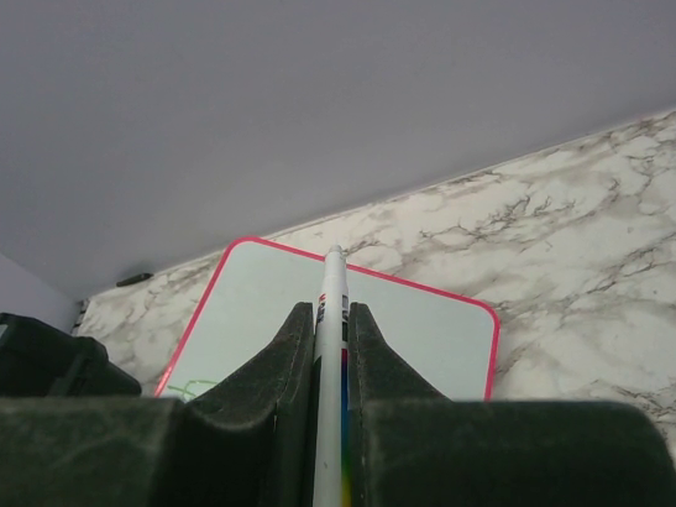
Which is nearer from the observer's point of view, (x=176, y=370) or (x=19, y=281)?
(x=176, y=370)

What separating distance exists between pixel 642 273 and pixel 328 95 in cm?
41.6

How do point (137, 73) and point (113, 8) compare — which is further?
point (137, 73)

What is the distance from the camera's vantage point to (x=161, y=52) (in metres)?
0.57

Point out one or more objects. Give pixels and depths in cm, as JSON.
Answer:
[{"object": "white marker", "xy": [331, 281], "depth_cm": 16.4}]

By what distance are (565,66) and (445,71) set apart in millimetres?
145

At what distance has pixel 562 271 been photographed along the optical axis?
0.54 meters

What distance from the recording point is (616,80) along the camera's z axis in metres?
0.59

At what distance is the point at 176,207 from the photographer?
0.77 m

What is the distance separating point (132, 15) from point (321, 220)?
1.227ft

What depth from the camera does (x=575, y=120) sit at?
631mm

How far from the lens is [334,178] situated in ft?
2.36

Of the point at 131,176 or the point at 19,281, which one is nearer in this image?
the point at 131,176

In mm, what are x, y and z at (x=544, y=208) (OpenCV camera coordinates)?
(259, -57, 599)

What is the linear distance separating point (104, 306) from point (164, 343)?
0.21 metres

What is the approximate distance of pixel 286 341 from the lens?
115 mm

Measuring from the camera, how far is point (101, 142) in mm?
675

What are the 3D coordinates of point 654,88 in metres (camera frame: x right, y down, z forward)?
(0.400, -0.209, 0.592)
